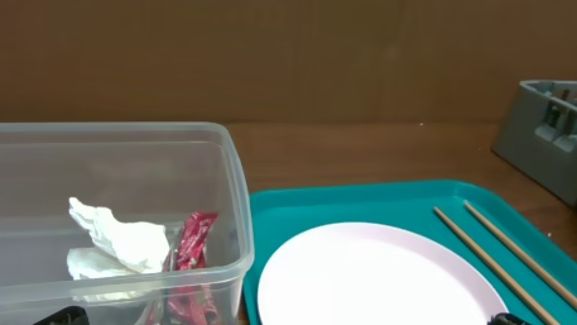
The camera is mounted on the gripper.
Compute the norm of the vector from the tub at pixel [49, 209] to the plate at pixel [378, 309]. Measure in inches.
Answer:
11.1 inches.
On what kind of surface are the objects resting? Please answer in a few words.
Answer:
A brown wooden surface
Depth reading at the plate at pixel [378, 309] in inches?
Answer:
12.1 inches.
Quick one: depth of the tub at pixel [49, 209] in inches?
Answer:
13.5 inches.
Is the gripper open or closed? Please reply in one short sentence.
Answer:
The gripper appears to be open, with its two dark fingertips far apart.
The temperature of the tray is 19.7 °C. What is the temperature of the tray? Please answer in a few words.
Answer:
19.7 °C
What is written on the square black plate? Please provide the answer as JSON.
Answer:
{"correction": "The plate is round and white rather than square and black, and no writing is visible on it."}
